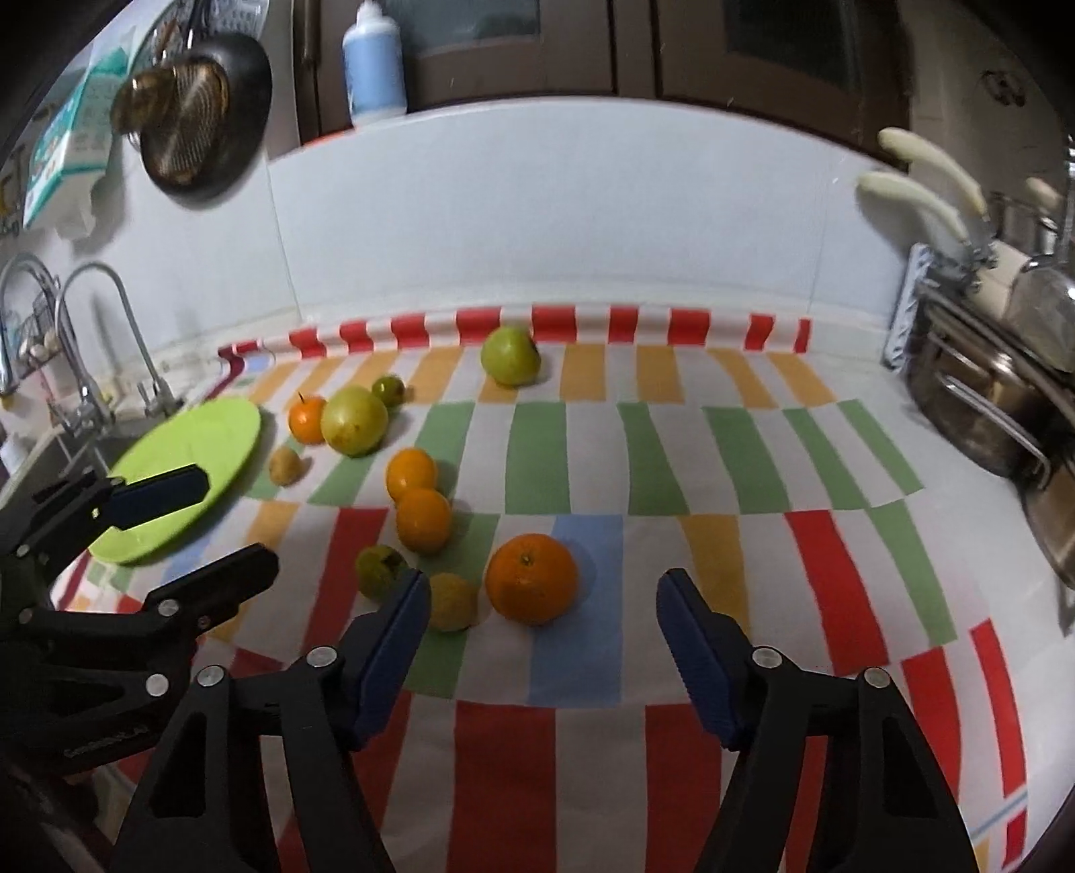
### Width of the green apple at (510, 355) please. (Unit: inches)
1.9 inches

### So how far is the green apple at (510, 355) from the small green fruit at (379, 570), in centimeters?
19.7 centimeters

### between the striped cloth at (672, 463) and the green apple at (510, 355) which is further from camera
The green apple

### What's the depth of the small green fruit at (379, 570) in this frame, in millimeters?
182 millimeters

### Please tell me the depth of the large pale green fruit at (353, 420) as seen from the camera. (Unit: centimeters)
25.9 centimeters

